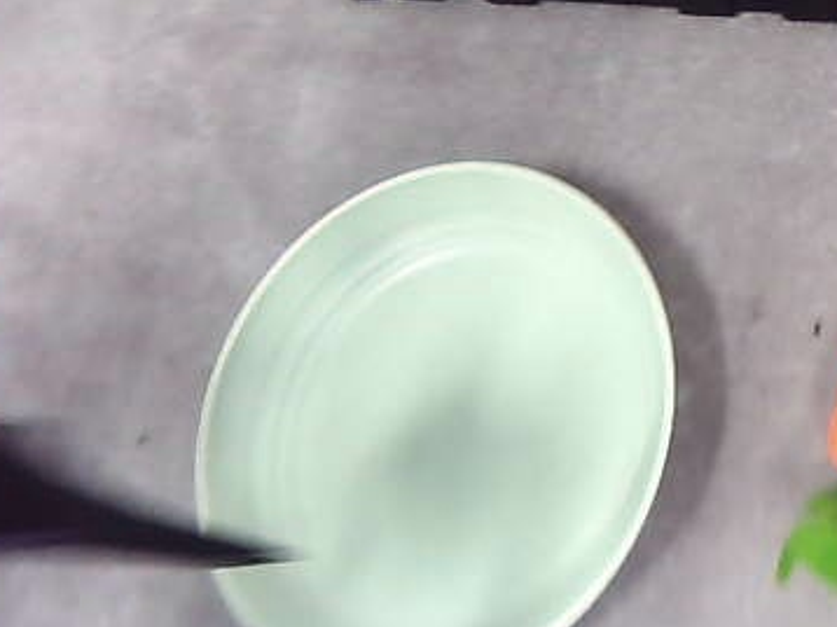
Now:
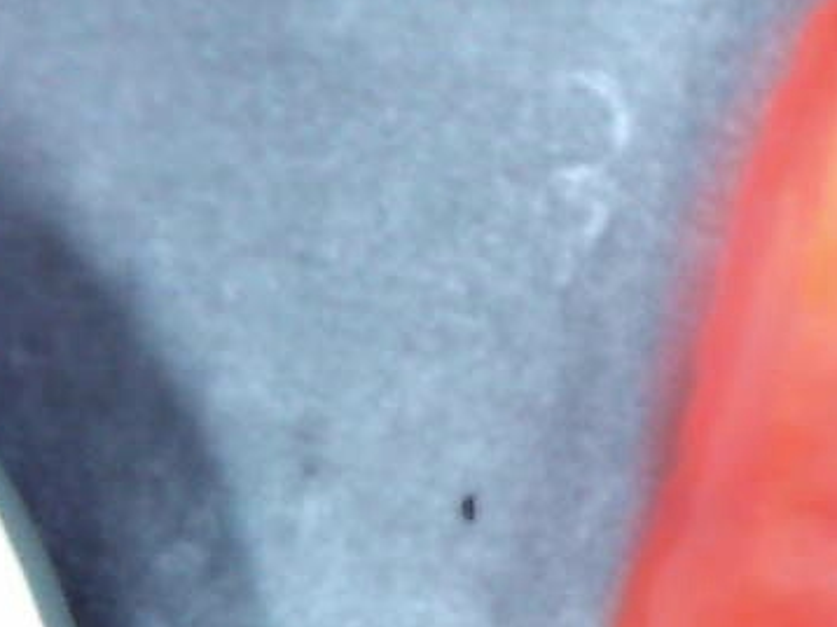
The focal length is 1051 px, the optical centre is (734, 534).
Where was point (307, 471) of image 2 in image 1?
[754, 316]
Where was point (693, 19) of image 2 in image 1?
out of view
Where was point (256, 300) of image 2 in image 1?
[743, 252]
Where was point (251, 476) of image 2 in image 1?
[731, 318]
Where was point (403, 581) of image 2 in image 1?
[788, 356]
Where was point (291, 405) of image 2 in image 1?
[751, 290]
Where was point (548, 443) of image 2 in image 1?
out of view
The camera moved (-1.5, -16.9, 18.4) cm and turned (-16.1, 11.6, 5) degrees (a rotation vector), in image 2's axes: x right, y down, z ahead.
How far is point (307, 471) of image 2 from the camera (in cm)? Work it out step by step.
Match in image 1: (754, 316)
Lens distortion: small
Without the rotation = (754, 316) rotated by (16.1, -11.6, -5) degrees = (492, -20)
Parallax in y = -20 − 471 = -491 px
Pixels from centre = -20 − 534 = -554 px
Depth = (focal length × move down − pixels from centre × move ahead) / parallax = (1051 × (-16.9) − (-554) × 18.4) / (-491) = (-17761.9 − (-10193.6)) / (-491) = -7568.3 / (-491) = 15.4 cm
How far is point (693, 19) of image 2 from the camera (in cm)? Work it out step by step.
Match in image 1: out of view, so can't triangulate
Estimated depth ≈ 14.1 cm
